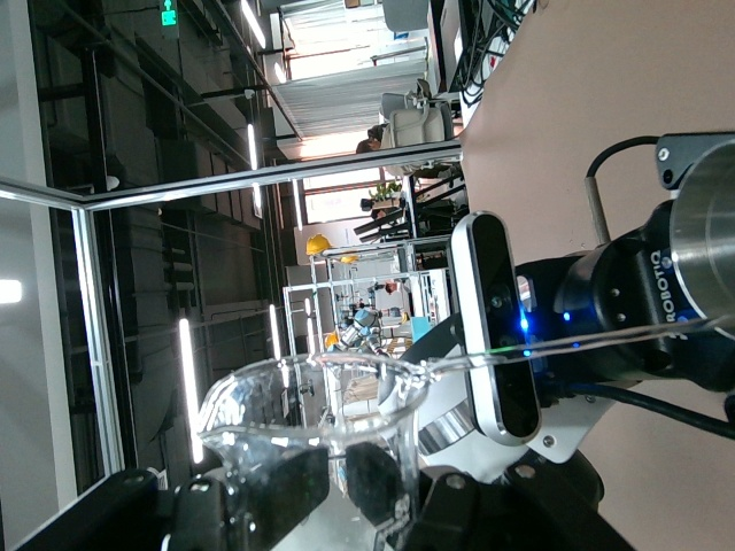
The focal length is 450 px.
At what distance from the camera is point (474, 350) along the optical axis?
18.9 centimetres

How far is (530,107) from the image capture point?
2.336 feet

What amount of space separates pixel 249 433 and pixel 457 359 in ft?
0.374

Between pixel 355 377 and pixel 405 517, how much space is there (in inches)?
1.97

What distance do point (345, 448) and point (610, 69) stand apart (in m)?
0.520

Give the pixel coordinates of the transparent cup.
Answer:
(308, 419)

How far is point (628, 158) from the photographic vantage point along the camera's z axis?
0.453 m

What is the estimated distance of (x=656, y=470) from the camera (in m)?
0.476

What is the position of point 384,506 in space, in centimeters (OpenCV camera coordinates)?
(0.3, 5.4, 10.3)

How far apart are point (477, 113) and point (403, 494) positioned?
1.077 m

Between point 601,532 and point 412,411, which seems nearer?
point 601,532

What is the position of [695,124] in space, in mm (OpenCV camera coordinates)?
(262, -123, 355)

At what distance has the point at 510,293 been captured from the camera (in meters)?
0.187

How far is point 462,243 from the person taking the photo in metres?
0.193

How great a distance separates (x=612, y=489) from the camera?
583 mm

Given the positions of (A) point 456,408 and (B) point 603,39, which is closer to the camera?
(A) point 456,408

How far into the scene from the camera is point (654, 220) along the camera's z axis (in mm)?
159

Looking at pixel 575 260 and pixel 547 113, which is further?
pixel 547 113
